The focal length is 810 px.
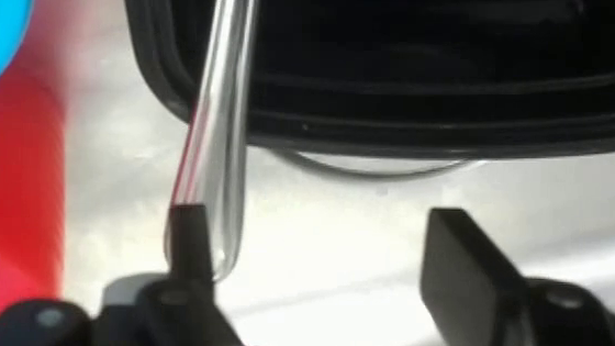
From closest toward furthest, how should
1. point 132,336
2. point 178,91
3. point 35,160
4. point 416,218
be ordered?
point 132,336
point 178,91
point 35,160
point 416,218

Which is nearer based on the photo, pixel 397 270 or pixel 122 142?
pixel 122 142

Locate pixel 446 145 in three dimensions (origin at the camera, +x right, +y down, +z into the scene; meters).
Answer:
(0.032, -0.007, 0.198)

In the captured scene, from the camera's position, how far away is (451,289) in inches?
6.54

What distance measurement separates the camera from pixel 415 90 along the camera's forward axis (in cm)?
20.0

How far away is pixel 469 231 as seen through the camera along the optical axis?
16.1cm

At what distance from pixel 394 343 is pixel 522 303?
0.200 metres

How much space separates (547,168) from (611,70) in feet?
0.285

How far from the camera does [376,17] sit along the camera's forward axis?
212 mm

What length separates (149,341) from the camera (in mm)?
115

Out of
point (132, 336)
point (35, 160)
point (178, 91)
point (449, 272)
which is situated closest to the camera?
point (132, 336)

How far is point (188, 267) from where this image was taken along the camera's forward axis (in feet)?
0.452

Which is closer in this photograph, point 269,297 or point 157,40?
point 157,40

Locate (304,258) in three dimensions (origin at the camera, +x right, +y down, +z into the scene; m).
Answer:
(-0.002, 0.034, 0.322)

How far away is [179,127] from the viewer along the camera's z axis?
11.02 inches

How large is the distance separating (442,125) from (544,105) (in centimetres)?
2.6

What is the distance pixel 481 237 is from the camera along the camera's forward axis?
15.7 centimetres

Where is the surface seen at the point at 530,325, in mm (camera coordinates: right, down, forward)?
(33, 23, 129)

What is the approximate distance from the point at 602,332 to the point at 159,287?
0.064 metres

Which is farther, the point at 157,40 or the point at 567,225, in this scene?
the point at 567,225

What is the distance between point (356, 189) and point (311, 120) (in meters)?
0.110

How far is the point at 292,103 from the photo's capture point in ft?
0.635
